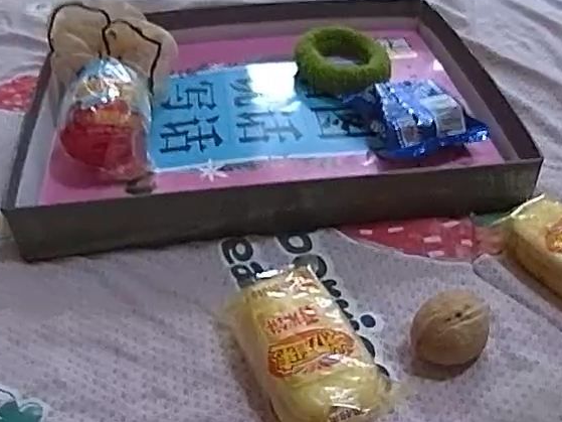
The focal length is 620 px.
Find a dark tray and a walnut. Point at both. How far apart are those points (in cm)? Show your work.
Dark tray: pixel (278, 216), depth ~ 32.8 cm
Walnut: pixel (449, 333), depth ~ 24.3 cm
Offset in the image plane ~ 8.3 cm
Depth offset = 32.8 - 24.3 = 8.5 cm
Total distance = sqrt(offset in the image plane**2 + depth offset**2) = sqrt(8.3**2 + 8.5**2) = 11.9 cm
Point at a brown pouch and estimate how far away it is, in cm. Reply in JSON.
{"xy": [108, 29], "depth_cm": 42.2}
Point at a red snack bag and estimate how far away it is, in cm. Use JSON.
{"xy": [108, 120], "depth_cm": 34.7}
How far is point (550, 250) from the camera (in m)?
0.271
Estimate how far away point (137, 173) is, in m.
0.364
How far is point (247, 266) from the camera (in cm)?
31.8
